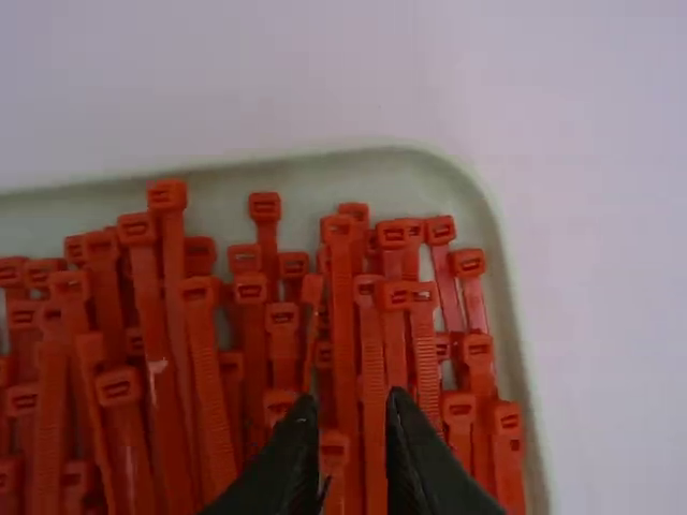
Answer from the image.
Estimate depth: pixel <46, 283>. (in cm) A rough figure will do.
Approximately 11 cm.
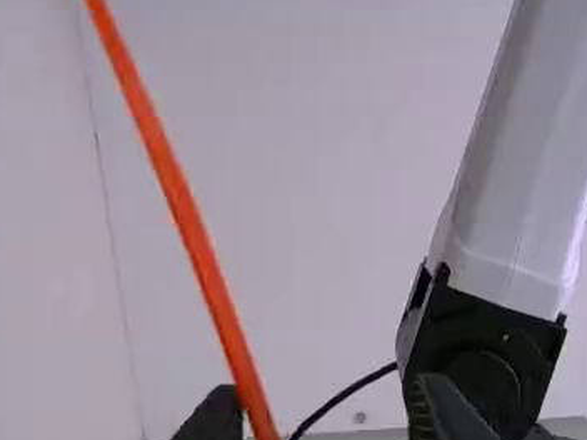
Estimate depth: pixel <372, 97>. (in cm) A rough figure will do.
Approximately 79 cm.
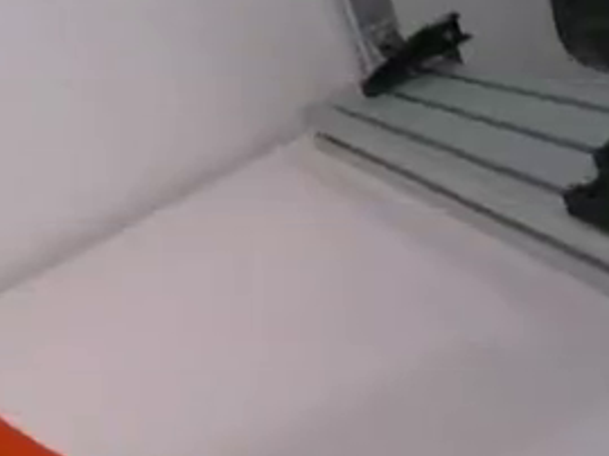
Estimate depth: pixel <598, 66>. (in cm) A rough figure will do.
Approximately 38 cm.
